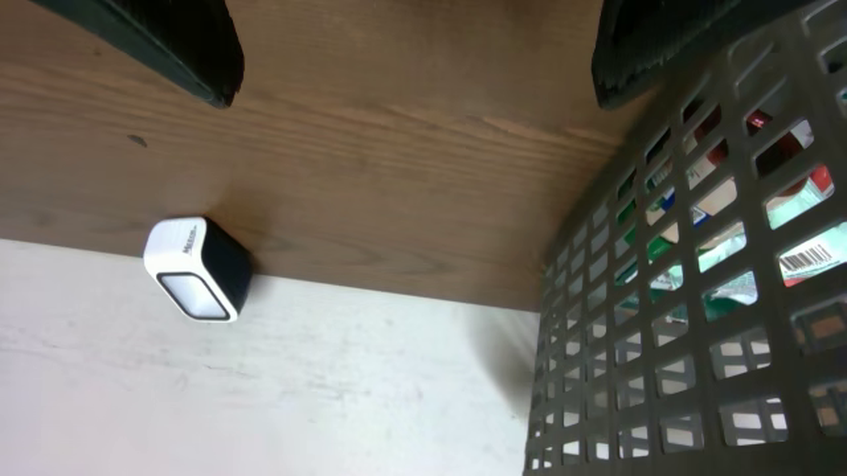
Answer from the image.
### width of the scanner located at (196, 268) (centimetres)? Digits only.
13.6

